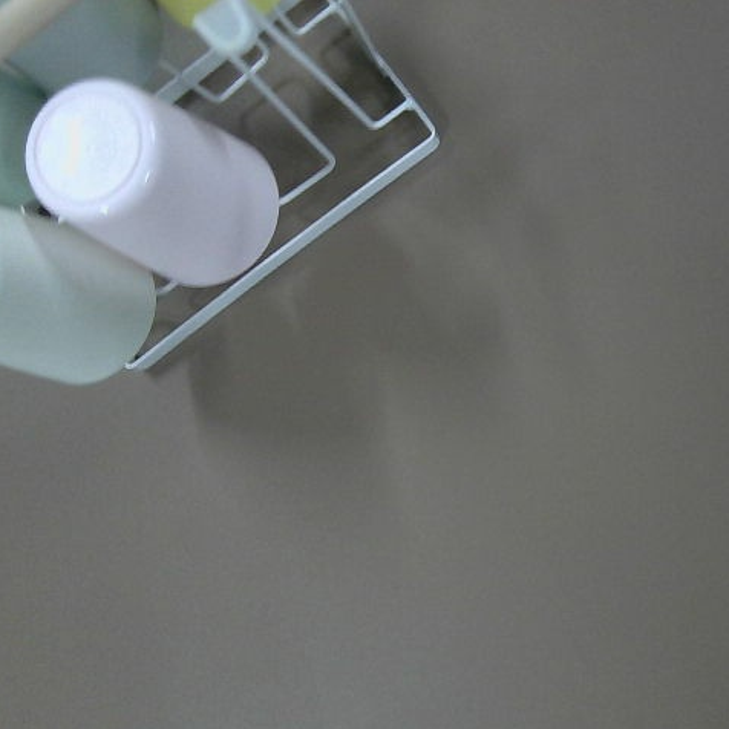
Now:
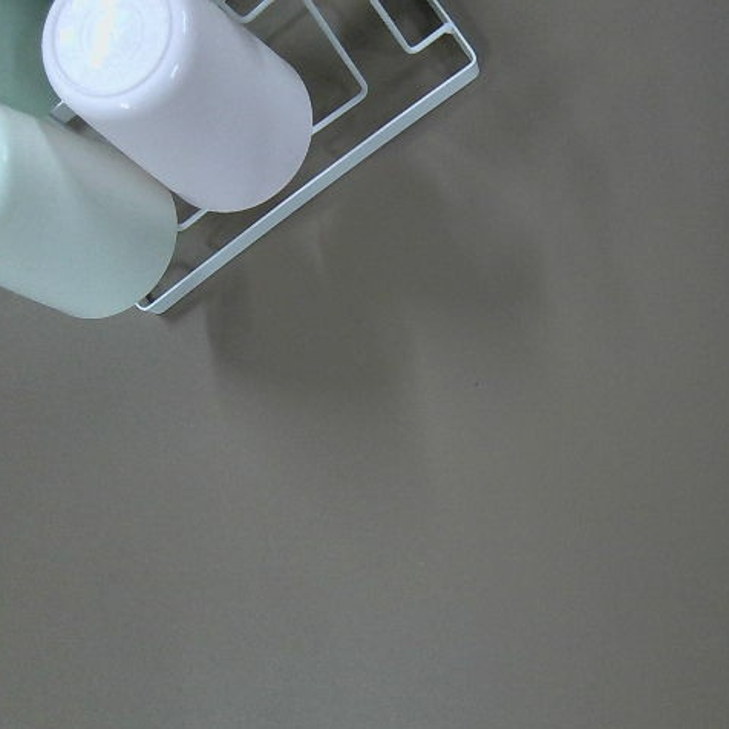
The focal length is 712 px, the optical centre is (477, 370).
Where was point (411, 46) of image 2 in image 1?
[374, 122]
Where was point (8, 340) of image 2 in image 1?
[5, 395]
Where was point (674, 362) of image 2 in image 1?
[622, 411]
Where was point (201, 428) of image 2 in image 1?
[184, 476]
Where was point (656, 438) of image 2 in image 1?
[606, 483]
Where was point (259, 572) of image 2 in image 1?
[239, 611]
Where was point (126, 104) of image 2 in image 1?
[104, 210]
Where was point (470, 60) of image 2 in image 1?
[431, 133]
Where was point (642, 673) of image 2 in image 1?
[596, 704]
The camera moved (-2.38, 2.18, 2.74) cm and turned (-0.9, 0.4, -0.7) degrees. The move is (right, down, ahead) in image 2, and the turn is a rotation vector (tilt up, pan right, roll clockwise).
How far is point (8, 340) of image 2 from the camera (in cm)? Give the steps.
In image 1: (5, 395)
Lens distortion: small
Without the rotation = (5, 395) rotated by (0.9, -0.4, 0.7) degrees = (-2, 378)
Disparity in y = 378 - 340 = 38 px
Pixels from centre = 378 - 370 = 8 px
Depth = (focal length · move down - pixels from centre · move ahead) / disparity = (712 · 2.18 - 8 · 2.74) / 38 = (1552.16 - 21.92) / 38 = 1530.24 / 38 = 40.3 cm
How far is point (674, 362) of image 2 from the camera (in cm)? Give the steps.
In image 1: (622, 411)
Lens distortion: small
Without the rotation = (622, 411) rotated by (0.9, -0.4, 0.7) degrees = (616, 401)
Disparity in x = 616 - 674 = -58 px
Pixels from centre = 616 - 477 = 139 px
Depth = (focal length · move right - pixels from centre · move ahead) / disparity = (712 · (-2.38) - 139 · 2.74) / (-58) = (-1694.56 - 380.86) / (-58) = -2075.42 / (-58) = 35.8 cm
